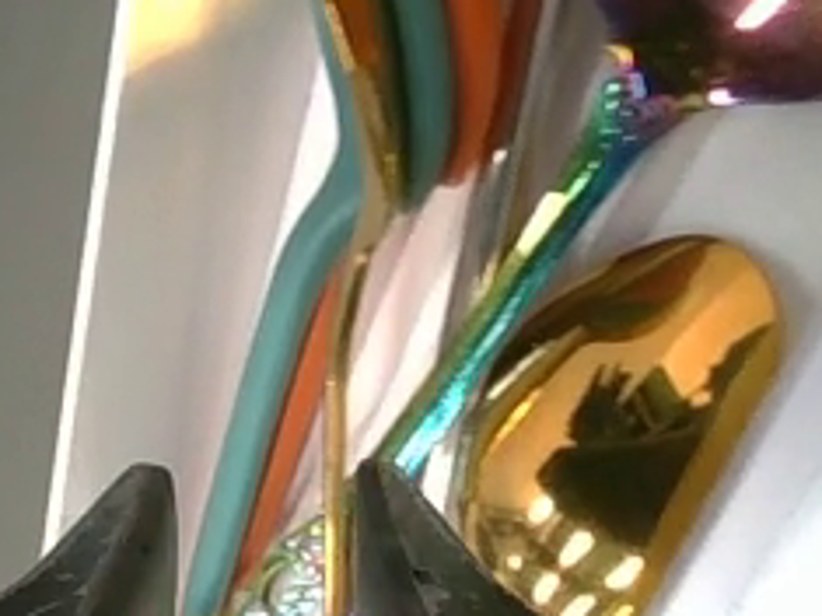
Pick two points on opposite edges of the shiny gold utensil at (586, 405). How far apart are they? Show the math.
True span ≈ 2.9 cm
Edge pixels: (498, 358), (717, 475)
Apparent span = sqrt((717 - 498)^2 + (475 - 358)^2) = 248 px
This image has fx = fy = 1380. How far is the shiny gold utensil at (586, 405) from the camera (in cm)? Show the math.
Distance from the camera = focal length * true span / apparent span = 1380 * 2.9 / 248 = 16.1 cm
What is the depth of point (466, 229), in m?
0.165
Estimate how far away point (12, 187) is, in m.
0.246
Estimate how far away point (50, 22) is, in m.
0.221
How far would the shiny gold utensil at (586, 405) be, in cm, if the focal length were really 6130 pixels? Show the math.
Distance from the camera = focal length * true span / apparent span = 6130 * 2.9 / 248 = 71.7 cm
